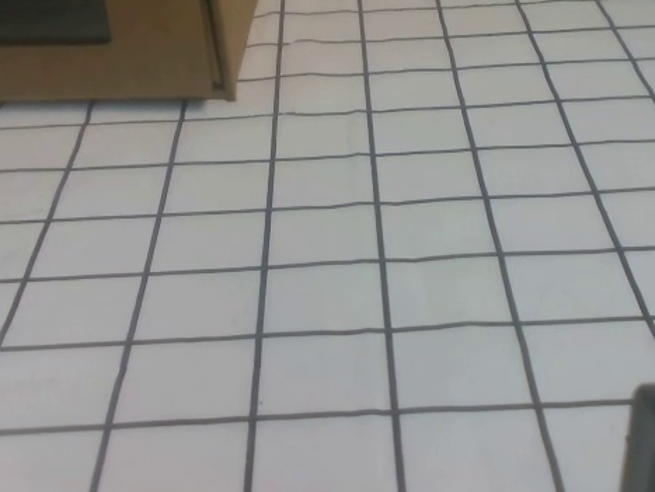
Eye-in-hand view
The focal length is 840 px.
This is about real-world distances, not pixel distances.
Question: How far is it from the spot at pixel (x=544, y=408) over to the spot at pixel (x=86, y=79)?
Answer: 0.288 meters

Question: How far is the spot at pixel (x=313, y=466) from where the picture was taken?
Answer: 0.268 meters

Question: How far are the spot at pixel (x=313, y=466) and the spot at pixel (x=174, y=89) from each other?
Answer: 0.241 meters

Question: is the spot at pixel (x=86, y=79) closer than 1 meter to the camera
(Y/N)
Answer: Y

